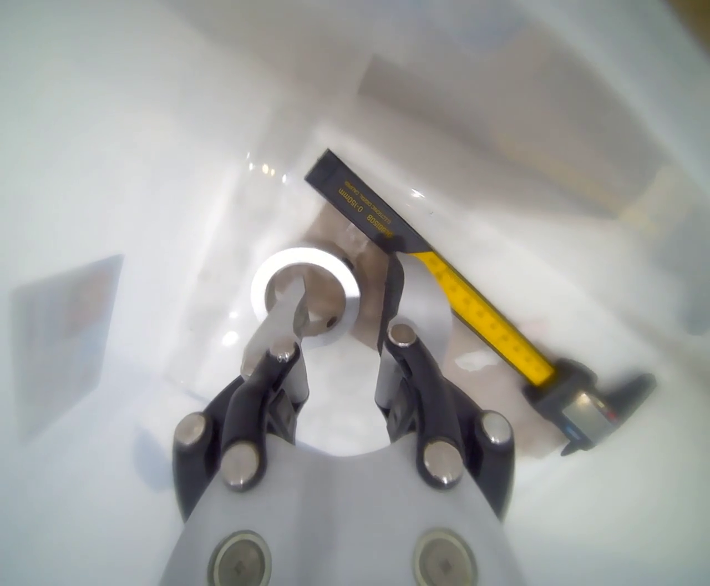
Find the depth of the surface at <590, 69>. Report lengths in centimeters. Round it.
Approx. 10 cm.
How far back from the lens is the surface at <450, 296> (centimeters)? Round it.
Approx. 12 cm.
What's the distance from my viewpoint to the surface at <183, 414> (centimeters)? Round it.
Approx. 16 cm.
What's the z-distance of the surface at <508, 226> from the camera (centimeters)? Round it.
Approx. 12 cm.
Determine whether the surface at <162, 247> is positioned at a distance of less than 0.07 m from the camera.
No.
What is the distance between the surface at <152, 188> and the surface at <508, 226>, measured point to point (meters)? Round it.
Approx. 0.16 m.
